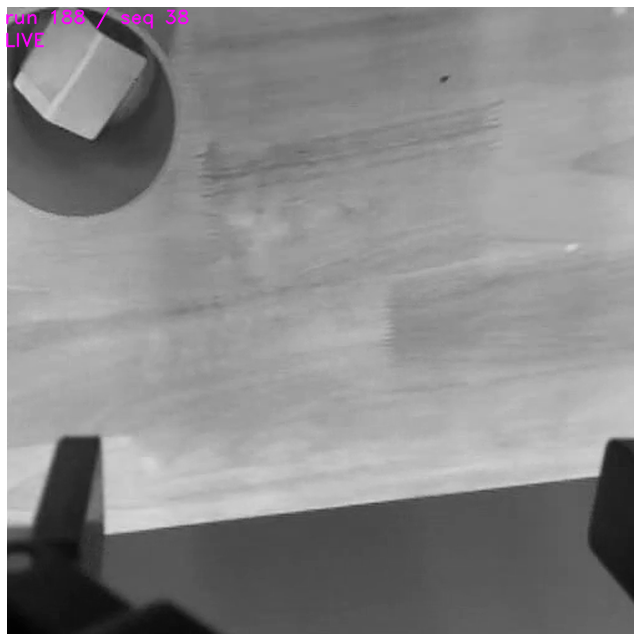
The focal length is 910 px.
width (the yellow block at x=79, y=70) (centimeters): 4
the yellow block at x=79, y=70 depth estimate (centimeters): 35
